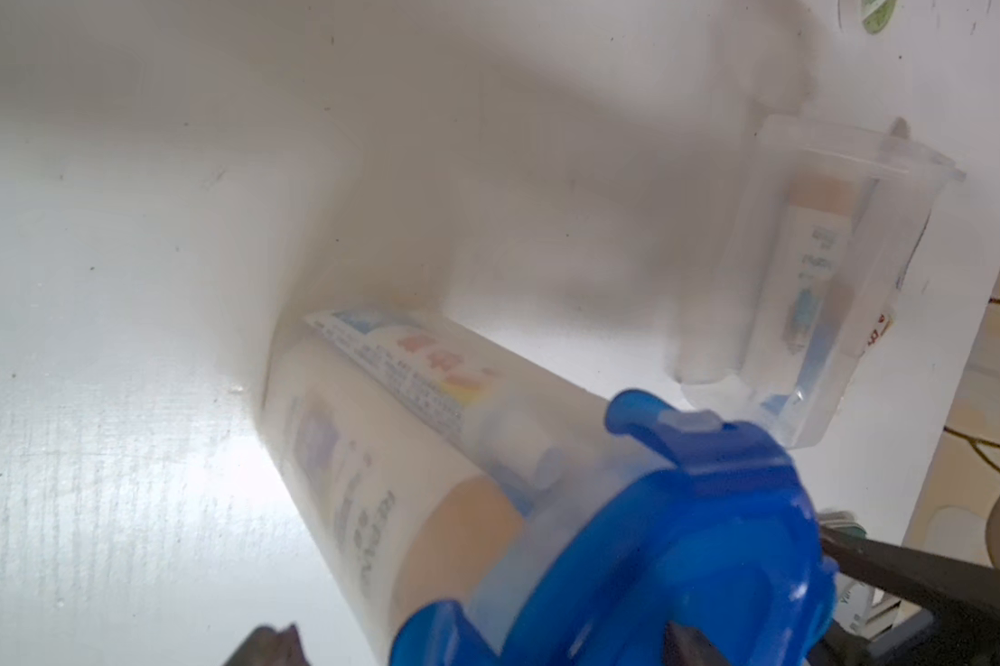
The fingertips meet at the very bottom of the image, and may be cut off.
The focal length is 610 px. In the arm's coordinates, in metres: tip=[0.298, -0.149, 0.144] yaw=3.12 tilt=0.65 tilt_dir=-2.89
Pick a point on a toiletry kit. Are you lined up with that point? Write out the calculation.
Toiletry kit: pixel (363, 450)
Where the gripper would land, going straight down: (476, 655)
Error right in the picture ~ 0.008 m, after correcting for the viewing angle (in raw pixels, the point is left of the landing spot)
Error up in the picture ~ 0.007 m
Picture right, in the arm's axes = (cos(yaw), sin(yaw)) = (cos(3.12), sin(3.12)) = (-1.000, 0.022)
Picture up, in the arm's axes = (-sin(yaw), cos(yaw)) = (-0.022, -1.000)
Move = error right * picture right + error up * picture up = 0.008 * (-1.000, 0.022) + 0.007 * (-0.022, -1.000) = (-0.008, -0.007) m
Goal = tip + move = (0.298, -0.149) + (-0.008, -0.007) = (0.290, -0.156) m
Distance to move = sqrt((-0.008)**2 + (-0.007)**2) = 0.011 m
Lined up (within 0.02 m)? 0.011 < 0.02, so yes
